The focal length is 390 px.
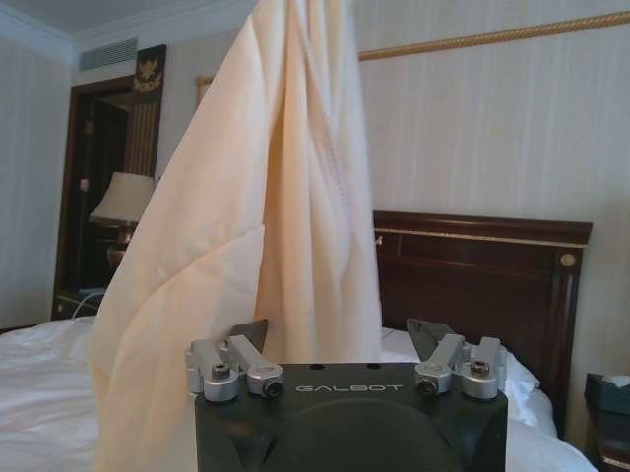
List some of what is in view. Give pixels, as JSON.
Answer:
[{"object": "shirt", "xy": [296, 217]}]

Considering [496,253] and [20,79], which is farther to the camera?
[20,79]

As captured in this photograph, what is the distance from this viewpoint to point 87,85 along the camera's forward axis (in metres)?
3.122

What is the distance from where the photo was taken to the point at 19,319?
10.036 ft

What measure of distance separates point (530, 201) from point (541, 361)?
0.637 m

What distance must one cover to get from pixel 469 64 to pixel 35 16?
10.366ft

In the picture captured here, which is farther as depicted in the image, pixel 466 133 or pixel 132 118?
pixel 132 118

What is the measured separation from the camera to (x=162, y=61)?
2.653 metres

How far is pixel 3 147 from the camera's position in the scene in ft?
9.449

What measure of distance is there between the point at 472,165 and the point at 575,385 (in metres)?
0.961

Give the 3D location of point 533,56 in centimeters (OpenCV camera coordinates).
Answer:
(89.0, -76.2, 158.6)

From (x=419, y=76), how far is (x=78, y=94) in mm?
2856

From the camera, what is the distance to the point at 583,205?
1485 millimetres

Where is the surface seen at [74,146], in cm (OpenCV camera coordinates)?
(-202.5, -79.4, 321.0)

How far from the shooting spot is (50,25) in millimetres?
2996

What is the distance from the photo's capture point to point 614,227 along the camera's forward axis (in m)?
1.437

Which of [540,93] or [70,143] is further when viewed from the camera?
[70,143]

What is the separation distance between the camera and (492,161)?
164.4 centimetres
